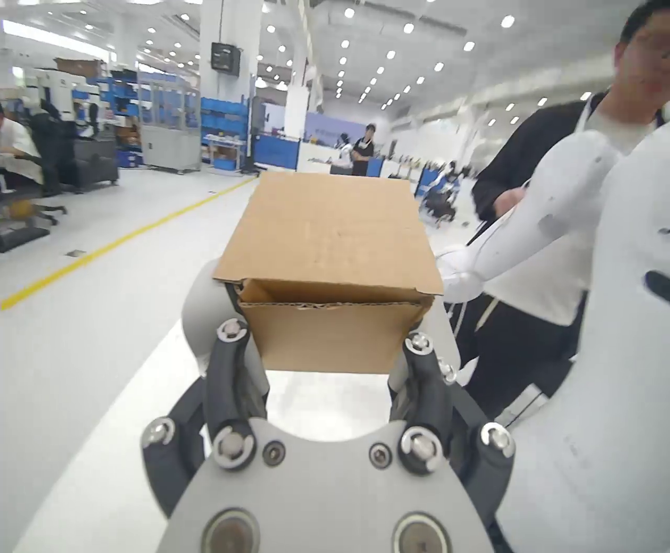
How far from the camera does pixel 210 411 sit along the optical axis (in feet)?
0.228

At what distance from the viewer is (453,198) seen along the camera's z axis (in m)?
5.754

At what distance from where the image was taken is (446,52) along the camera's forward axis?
6662 mm

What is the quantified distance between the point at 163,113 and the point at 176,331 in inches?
243.61

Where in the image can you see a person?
(534, 143)

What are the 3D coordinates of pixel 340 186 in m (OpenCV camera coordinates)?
(0.007, -0.048, 0.130)

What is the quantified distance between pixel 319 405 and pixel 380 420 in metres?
0.139

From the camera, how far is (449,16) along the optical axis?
5.413 metres

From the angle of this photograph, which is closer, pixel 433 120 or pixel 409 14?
pixel 409 14

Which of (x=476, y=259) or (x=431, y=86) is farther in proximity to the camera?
(x=431, y=86)

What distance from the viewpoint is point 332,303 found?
0.312ft

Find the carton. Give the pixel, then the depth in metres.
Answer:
(330, 252), 0.100 metres

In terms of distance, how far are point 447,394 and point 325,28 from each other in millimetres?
9767

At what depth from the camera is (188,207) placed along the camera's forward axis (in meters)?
3.514

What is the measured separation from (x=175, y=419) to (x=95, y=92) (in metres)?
5.519

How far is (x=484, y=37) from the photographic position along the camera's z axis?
565.3 centimetres

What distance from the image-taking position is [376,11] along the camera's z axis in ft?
19.188

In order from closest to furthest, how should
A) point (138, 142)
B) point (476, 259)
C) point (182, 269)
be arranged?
point (476, 259), point (182, 269), point (138, 142)

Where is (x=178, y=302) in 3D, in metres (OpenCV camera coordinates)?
(-1.058, 0.164, 1.752)
